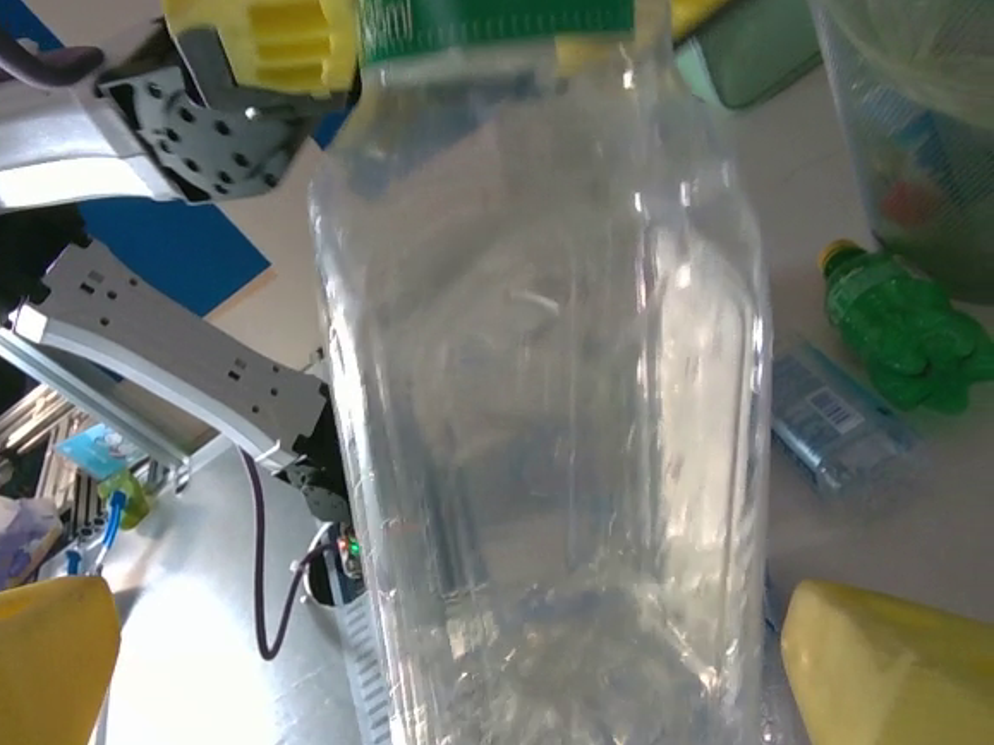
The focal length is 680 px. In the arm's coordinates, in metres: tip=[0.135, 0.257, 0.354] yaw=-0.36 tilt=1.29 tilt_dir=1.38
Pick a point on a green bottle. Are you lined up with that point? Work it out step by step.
Green bottle: pixel (922, 349)
Spot straight below the gripper: below the picture
Gap right in the picture ≈ 0.146 m
Gap up in the picture ≈ 0.234 m
Picture right, in the arm's axes = (cos(yaw), sin(yaw)) = (cos(-0.36), sin(-0.36)) = (0.936, -0.352)
Picture up, in the arm's axes = (-sin(yaw), cos(yaw)) = (0.352, 0.936)
Move = gap right * picture right + gap up * picture up = 0.146 * (0.936, -0.352) + 0.234 * (0.352, 0.936) = (0.219, 0.168) m
Goal = tip + move = (0.135, 0.257) + (0.219, 0.168) = (0.354, 0.425) m
Length of the move = sqrt(0.219^2 + 0.168^2) = 0.276 m
Lined up (within 0.02 m)? 0.276 >= 0.02, so no
